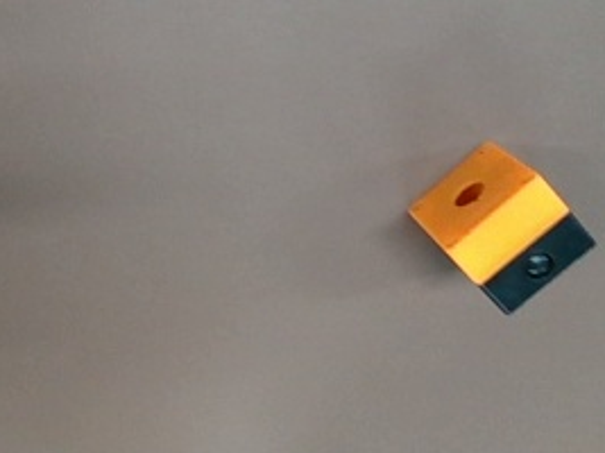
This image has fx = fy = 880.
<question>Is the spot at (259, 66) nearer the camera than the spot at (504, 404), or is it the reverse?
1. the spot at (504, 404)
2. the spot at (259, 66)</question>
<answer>2.</answer>
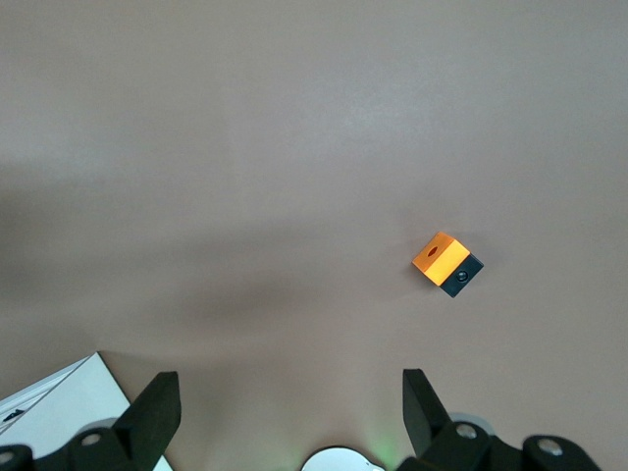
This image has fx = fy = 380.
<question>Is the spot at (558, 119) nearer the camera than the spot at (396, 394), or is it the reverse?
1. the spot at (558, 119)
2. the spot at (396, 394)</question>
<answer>1.</answer>
